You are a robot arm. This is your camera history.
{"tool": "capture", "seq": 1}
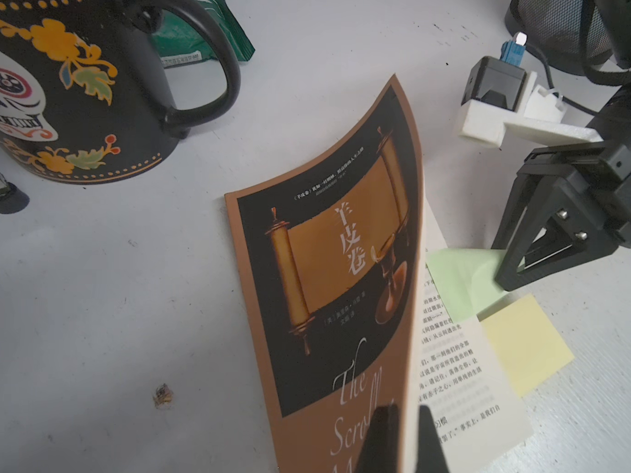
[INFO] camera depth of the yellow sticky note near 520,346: 20.6 cm
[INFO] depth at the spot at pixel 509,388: 19.3 cm
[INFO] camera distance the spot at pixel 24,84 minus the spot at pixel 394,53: -19.7 cm
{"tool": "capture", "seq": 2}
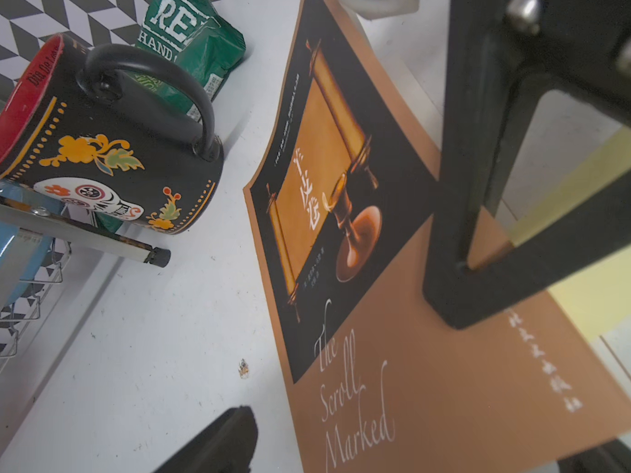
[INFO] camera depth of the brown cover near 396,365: 10.3 cm
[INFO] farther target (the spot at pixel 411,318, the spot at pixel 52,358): The spot at pixel 52,358
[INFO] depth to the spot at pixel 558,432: 6.0 cm
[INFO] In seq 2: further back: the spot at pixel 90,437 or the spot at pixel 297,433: The spot at pixel 90,437
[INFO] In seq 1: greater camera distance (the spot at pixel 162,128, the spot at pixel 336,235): The spot at pixel 162,128
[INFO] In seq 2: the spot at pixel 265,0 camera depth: 35.4 cm
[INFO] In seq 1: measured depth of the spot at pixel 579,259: 18.6 cm
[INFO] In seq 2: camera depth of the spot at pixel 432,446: 8.8 cm
